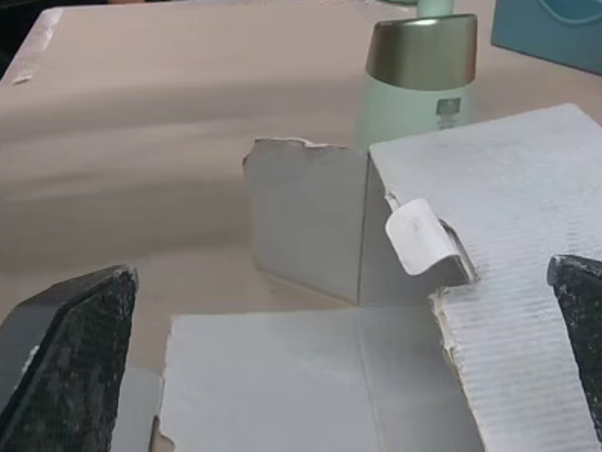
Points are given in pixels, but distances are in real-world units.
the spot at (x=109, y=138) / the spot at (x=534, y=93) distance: 338 mm
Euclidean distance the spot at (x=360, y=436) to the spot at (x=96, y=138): 290 mm
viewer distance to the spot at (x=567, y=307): 100 mm
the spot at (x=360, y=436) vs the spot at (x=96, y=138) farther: the spot at (x=96, y=138)
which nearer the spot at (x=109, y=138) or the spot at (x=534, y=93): the spot at (x=109, y=138)
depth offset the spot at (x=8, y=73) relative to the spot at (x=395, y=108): 187 mm
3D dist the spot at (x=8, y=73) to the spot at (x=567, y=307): 534 mm
